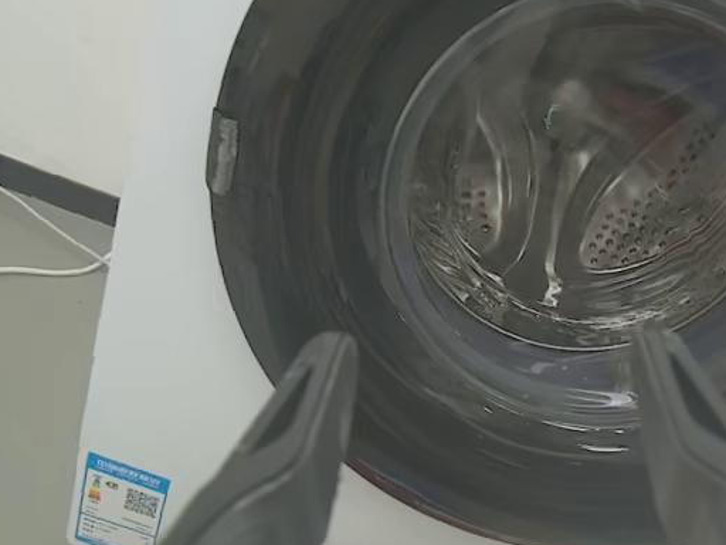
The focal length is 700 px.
Would you say the surface at <281, 239> lies more than 600 mm from where the camera is? True or false?
=> false
Distance from the surface at <315, 175> to the surface at <570, 378>, in mm?
=> 242 mm
How far away does the surface at <674, 264> sit from the point where this was shot, in mm?
=> 479 mm
I'd like to know the distance between the surface at <3, 520> and the surface at <440, 493>. Measure in mm.
=> 439 mm
Could you estimate how far the surface at <440, 493> is from the camera, in mm?
=> 512 mm
Estimate the camera's range to the surface at <3, 520>. Measure in mm.
=> 715 mm
The surface at <521, 444> — depth, in mm?
=> 499 mm
So how far is the surface at <521, 444> from the surface at <281, 239>, in mm?
=> 223 mm
